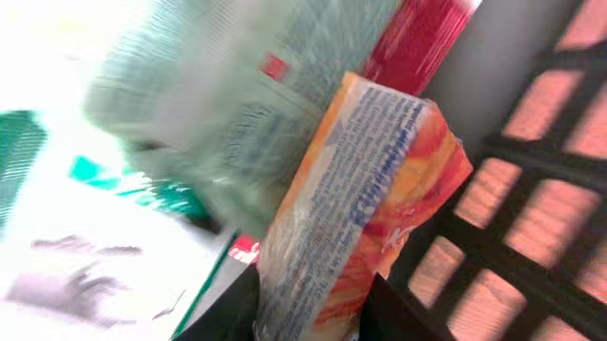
Q1. Depth check: which is nearer the camera, the surface at [119, 227] or the orange packet seen at [361, 199]? Reply in plain English.
A1. Between the orange packet seen at [361, 199] and the surface at [119, 227], the nearer to the camera turns out to be the orange packet seen at [361, 199].

Q2. Is the surface at [56, 115] at less than 60 mm from the camera? Return a boolean.
A2. false

Q3. i need the depth for the surface at [582, 326]
Reply in plain English.
A3. The distance between the camera and the surface at [582, 326] comes out to 78 mm.

Q4. Please estimate how far the orange packet seen at [361, 199] lies from the surface at [582, 326]. Reply in plain English.
A4. The segment joining the orange packet seen at [361, 199] and the surface at [582, 326] has a length of 69 mm.

Q5. How far is it from the surface at [204, 241] over to the surface at [455, 296]? Reply in plain English.
A5. distance from the surface at [204, 241] to the surface at [455, 296] is roughly 90 mm

Q6. The surface at [329, 262] is how far from the camera? Reply in plain English.
A6. From the viewpoint of this photo, the surface at [329, 262] is 70 mm away.

